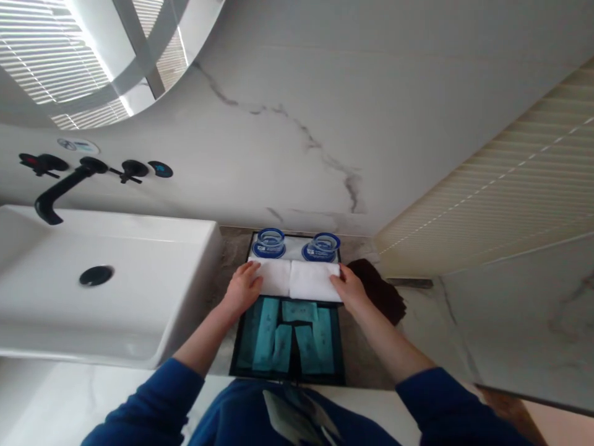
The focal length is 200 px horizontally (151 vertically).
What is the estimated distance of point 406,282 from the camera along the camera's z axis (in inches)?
62.07

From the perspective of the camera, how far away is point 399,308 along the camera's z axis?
563 mm

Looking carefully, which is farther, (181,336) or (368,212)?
(368,212)

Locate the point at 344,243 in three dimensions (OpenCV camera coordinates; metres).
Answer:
(0.170, 0.099, 0.751)

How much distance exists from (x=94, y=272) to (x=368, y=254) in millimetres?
839

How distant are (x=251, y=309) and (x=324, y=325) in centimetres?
18.8

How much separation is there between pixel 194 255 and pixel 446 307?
1766mm

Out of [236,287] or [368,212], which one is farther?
[368,212]

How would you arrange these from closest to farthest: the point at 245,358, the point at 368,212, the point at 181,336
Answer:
1. the point at 181,336
2. the point at 245,358
3. the point at 368,212

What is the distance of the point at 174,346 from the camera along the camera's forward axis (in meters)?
0.31

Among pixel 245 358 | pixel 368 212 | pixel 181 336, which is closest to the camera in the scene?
pixel 181 336

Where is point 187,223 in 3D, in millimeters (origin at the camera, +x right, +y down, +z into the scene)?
(-301, 2, 504)

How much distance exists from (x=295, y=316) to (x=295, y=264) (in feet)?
0.59

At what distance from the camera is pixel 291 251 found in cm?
57.5

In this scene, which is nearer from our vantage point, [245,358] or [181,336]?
[181,336]

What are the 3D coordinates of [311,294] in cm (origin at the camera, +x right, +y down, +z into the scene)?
(3.1, 21.2, 44.5)

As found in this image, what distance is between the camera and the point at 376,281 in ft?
1.96

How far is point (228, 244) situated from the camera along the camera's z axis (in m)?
0.64

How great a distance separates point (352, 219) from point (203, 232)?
46.5 cm

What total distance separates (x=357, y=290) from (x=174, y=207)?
0.56m

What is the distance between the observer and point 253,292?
1.219 ft

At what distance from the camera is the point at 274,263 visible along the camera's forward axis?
0.48 m

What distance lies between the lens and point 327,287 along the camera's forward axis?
17.78 inches
